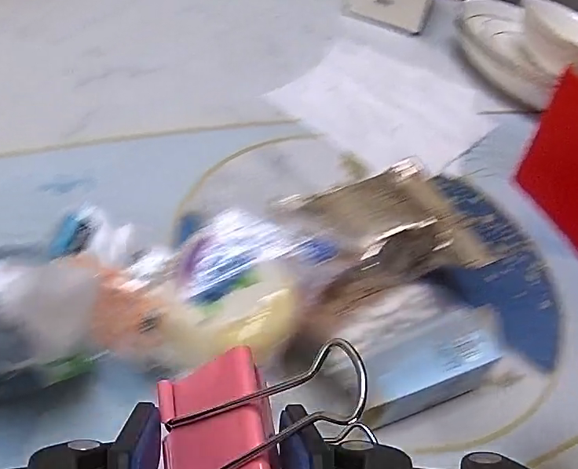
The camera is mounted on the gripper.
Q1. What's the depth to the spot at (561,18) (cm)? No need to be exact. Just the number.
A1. 56

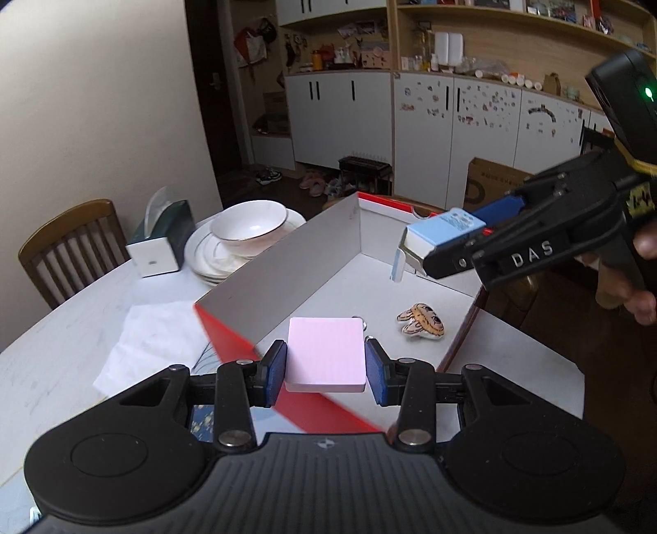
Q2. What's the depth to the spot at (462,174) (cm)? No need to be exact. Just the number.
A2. 170

